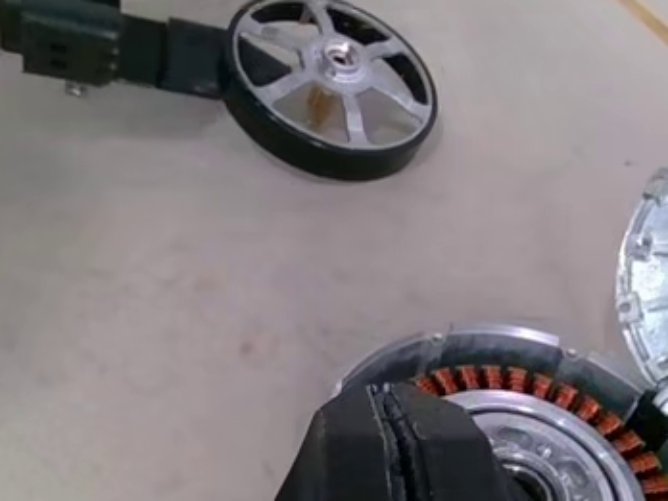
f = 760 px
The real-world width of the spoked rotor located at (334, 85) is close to 0.082 m.
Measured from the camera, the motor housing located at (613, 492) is 0.170 m away.
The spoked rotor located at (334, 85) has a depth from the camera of 0.280 m.
